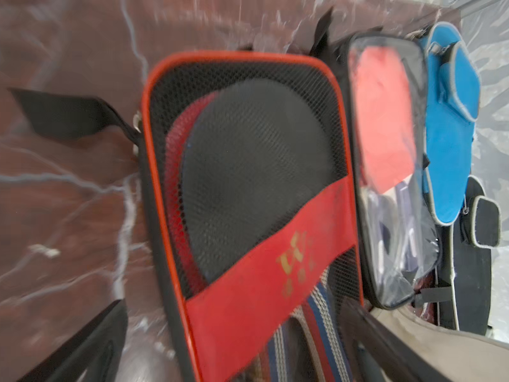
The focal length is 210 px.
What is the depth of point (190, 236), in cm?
12.4
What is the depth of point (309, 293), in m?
0.170
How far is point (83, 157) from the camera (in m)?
0.125
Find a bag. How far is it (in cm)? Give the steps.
Location: (375, 62)
Edge pixels: (361, 32), (417, 279)
Apparent span = √((417 - 361)² + (279 - 32)²) = 253 px
True span ≈ 27.5 cm
Depth = focal length × true span / apparent span = 210 × 27.5 / 253 = 22.8 cm
